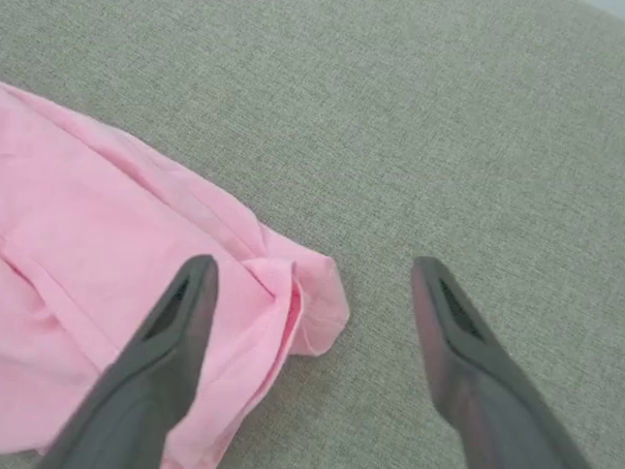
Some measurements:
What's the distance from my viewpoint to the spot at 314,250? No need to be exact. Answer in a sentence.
In this image, the depth of the spot at 314,250 is roughly 24 cm.
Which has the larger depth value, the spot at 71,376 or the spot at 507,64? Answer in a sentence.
When the spot at 71,376 and the spot at 507,64 are compared by camera distance, the farther is the spot at 507,64.
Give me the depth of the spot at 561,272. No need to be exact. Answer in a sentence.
The z-distance from the camera to the spot at 561,272 is 25 cm.
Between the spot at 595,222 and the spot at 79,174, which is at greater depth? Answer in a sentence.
Looking at the spot at 595,222 and the spot at 79,174, the one further back is the spot at 595,222.
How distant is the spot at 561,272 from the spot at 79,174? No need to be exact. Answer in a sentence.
Between the spot at 79,174 and the spot at 561,272, the distance is 23 cm.
